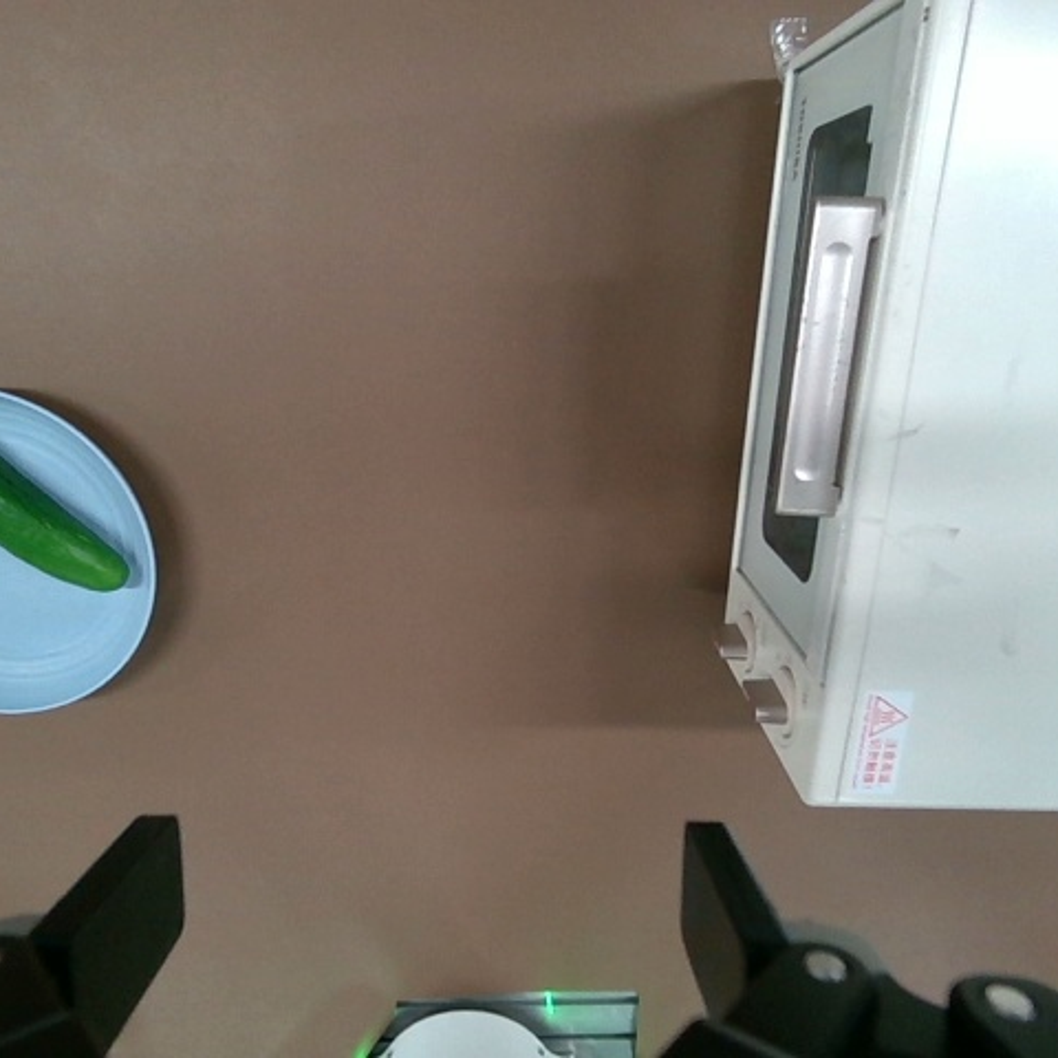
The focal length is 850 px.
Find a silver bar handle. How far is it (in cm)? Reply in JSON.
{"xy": [847, 225], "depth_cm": 34.0}
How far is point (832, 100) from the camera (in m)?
0.41
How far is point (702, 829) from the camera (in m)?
0.13
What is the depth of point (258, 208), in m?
0.51
